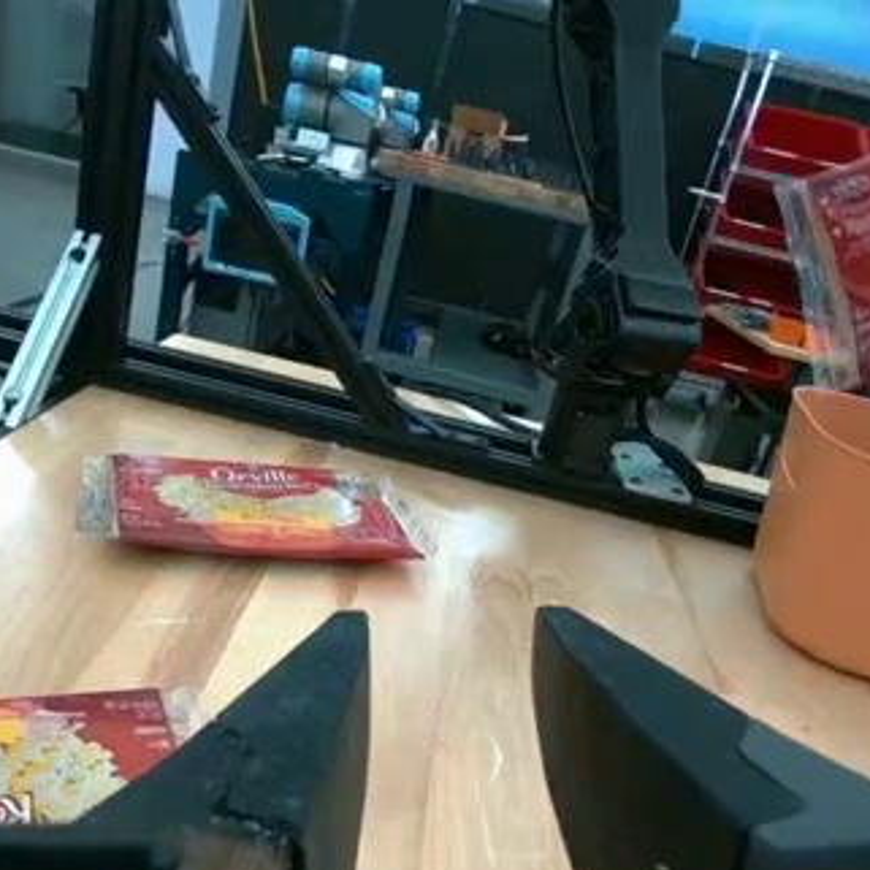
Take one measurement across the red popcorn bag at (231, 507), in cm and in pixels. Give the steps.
Real span ≈ 17.9 cm
Endpoints: (83, 497), (413, 521)
Apparent span = sqrt((413 - 83)^2 + (521 - 497)^2) = 331 px
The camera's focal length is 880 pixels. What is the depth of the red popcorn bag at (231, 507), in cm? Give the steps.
Depth = focal length * real span / apparent span = 880 * 17.9 / 331 = 47.6 cm
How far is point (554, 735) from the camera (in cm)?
9.5
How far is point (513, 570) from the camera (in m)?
0.498
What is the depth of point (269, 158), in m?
2.493
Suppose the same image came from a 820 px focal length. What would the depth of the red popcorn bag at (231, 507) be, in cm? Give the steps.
Depth = focal length * real span / apparent span = 820 * 17.9 / 331 = 44.3 cm
